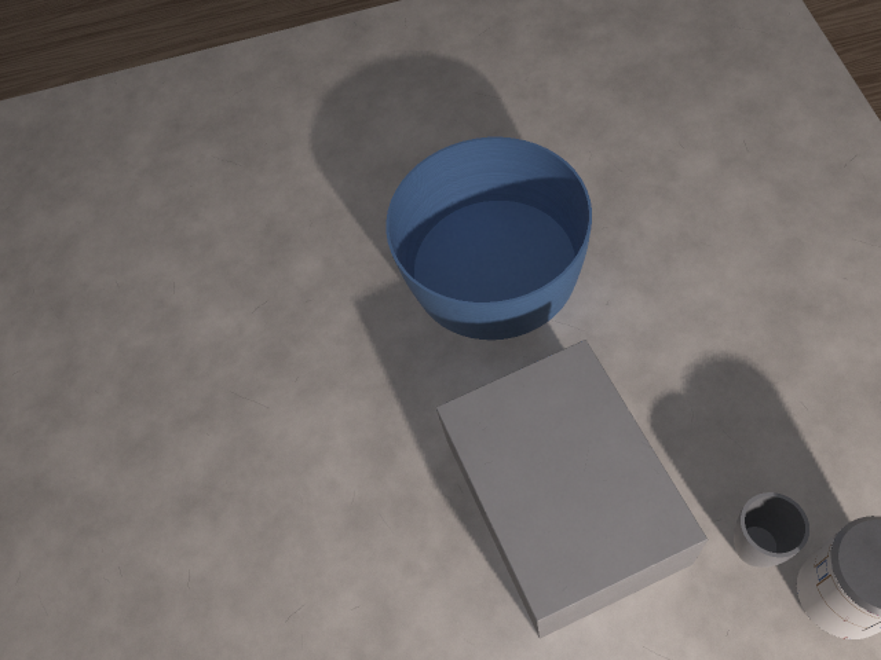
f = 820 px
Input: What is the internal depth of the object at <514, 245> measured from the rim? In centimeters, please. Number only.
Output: 9.0
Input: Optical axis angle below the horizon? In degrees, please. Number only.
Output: 61
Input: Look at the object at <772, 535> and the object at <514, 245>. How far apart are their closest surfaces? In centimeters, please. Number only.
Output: 25.2
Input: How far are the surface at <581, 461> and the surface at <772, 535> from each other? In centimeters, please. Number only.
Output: 18.8
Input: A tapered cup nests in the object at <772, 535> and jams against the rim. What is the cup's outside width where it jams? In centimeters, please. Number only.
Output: 4.6
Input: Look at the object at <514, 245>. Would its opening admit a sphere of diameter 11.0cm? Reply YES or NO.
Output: YES.
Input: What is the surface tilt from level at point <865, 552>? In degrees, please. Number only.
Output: 0
